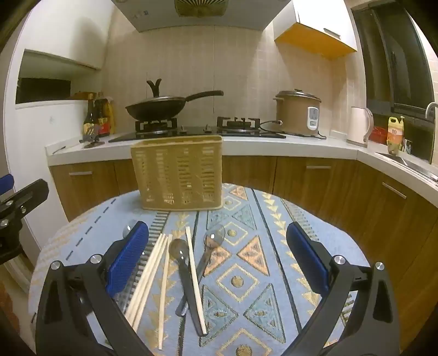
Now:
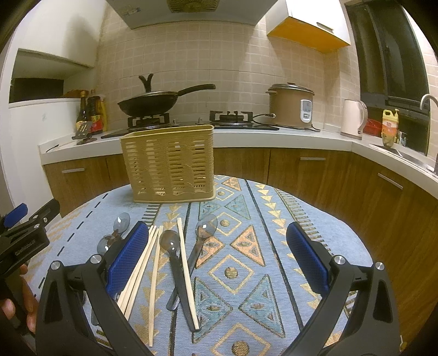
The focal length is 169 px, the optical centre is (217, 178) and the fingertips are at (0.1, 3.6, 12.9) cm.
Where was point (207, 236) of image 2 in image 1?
[215, 245]
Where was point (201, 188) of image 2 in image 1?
[209, 197]
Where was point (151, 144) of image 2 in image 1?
[160, 153]
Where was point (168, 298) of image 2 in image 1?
[177, 305]
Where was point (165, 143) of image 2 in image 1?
[174, 152]
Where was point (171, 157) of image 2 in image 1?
[180, 167]
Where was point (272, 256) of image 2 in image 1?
[276, 266]
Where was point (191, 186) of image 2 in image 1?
[199, 195]
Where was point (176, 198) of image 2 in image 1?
[184, 206]
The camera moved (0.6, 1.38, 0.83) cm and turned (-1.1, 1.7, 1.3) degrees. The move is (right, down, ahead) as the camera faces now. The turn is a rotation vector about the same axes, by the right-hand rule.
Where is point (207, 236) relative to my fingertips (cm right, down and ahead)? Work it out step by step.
In image 1: (215, 245)
Lens distortion: small
With the camera's turn undone = (215, 245) rotated by (1.1, -1.7, -1.3) degrees = (211, 241)
Disparity in y = 241 − 236 = 5 px, too small to triangulate
Depth by eye ≈ 24.8 cm
Right of the camera ≈ -1.6 cm
Down from the camera ≈ 8.8 cm
Offset = (right, down, depth) − fingertips = (-1.6, 8.8, 24.8) − (0.1, 3.6, 12.9) = (-1.7, 5.2, 11.9) cm
If I closed now, would that point be between the fingertips? no
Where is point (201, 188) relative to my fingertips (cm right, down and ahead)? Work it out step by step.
In image 1: (209, 197)
Lens distortion: small
With the camera's turn undone = (209, 197) rotated by (1.1, -1.7, -1.3) degrees = (204, 194)
Disparity in y = 194 − 188 = 6 px, too small to triangulate
Depth by eye ≈ 33.1 cm
Right of the camera = (x − centre x) × depth / focal length = (201 − 217) × 33.1 / 169 = -3.1 cm
Down from the camera = (y − centre y) × depth / focal length = (188 − 178) × 33.1 / 169 = 2.0 cm
Offset = (right, down, depth) − fingertips = (-3.1, 2.0, 33.1) − (0.1, 3.6, 12.9) = (-3.2, -1.6, 20.2) cm
If I closed now, would that point be between the fingertips? no
